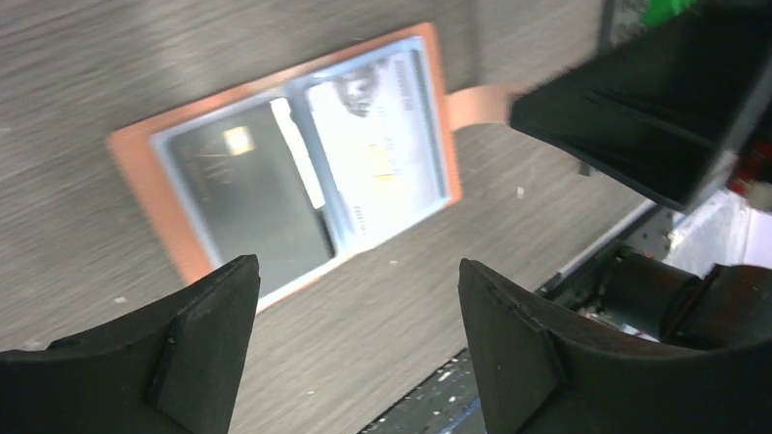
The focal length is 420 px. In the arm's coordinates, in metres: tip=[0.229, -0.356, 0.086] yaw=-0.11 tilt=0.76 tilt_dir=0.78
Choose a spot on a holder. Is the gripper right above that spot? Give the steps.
Holder: at (137, 179)
Spot straight below the gripper: (288, 218)
Error right in the image: about -0.061 m
Error up in the image: about 0.024 m
Image right, in the arm's axes = (cos(yaw), sin(yaw)) = (cos(-0.11), sin(-0.11)) = (0.994, -0.110)
Image up, in the arm's axes = (-sin(yaw), cos(yaw)) = (0.110, 0.994)
Move = error right * image right + error up * image up = -0.061 * (0.994, -0.110) + 0.024 * (0.110, 0.994) = (-0.058, 0.031) m
Target = tip + move = (0.229, -0.356) + (-0.058, 0.031) = (0.171, -0.325) m
Distance to move = sqrt((-0.058)^2 + 0.031^2) = 0.066 m
Lined up (within 0.02 m)? 0.066 >= 0.02, so no
